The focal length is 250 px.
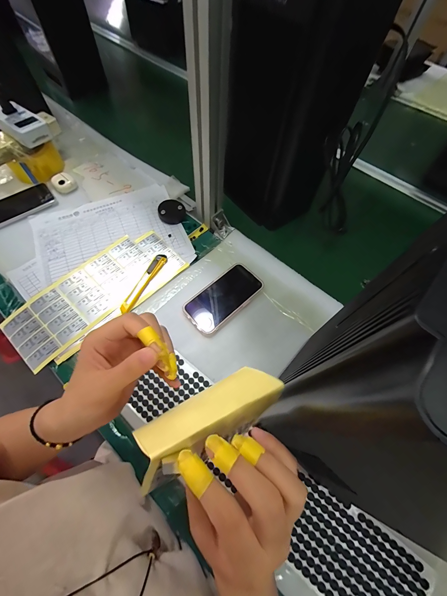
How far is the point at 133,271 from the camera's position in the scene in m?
0.502

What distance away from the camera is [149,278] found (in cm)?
49.3

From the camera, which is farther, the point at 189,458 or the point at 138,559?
the point at 138,559

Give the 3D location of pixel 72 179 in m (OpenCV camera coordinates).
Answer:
(-0.345, -0.272, 0.583)

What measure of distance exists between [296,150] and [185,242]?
0.875 ft

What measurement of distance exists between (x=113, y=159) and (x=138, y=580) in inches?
29.56

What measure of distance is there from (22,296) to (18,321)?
0.051 metres

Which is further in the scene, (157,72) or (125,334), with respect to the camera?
(157,72)

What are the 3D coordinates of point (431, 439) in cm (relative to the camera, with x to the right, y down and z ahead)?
(28.3, 19.2, 34.7)

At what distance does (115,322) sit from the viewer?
0.213 metres

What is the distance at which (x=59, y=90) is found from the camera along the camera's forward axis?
0.806m

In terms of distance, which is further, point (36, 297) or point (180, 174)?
point (180, 174)

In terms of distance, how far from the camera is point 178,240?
54.5 centimetres

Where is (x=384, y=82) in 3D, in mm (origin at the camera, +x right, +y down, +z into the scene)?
(553, -740, 874)

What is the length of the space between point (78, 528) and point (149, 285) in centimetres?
35.6

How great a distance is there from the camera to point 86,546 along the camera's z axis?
0.205 metres

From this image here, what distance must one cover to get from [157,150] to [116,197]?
544mm

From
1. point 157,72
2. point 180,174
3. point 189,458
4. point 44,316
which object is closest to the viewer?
point 189,458

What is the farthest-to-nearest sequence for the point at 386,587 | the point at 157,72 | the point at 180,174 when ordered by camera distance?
the point at 180,174
the point at 157,72
the point at 386,587

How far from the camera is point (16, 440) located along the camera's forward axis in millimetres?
287

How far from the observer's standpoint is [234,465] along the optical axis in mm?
153

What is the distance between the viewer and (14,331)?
442mm

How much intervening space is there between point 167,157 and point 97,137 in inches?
14.06
